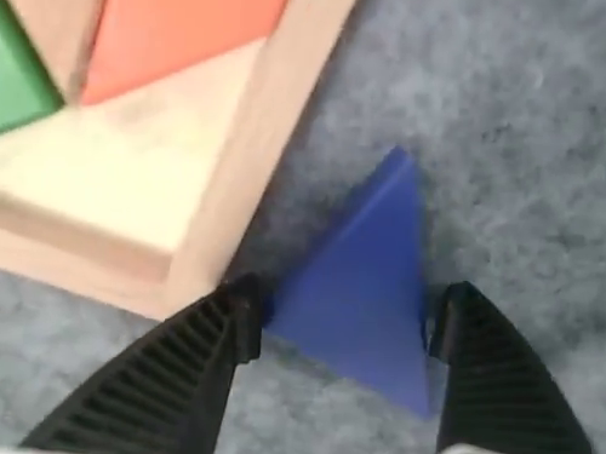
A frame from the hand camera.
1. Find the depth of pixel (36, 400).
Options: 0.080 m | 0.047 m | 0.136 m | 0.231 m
0.136 m
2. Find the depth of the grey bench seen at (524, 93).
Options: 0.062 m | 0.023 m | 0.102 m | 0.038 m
0.102 m
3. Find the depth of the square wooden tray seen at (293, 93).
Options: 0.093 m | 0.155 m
0.093 m
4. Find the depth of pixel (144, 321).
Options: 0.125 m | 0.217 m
0.125 m
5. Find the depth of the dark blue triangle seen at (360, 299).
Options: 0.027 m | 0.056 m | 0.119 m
0.119 m
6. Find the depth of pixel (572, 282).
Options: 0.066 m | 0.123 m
0.123 m
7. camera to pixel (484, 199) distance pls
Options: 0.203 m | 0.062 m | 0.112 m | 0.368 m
0.112 m
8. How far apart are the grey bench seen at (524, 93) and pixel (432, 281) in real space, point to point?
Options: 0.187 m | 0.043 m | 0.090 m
0.043 m
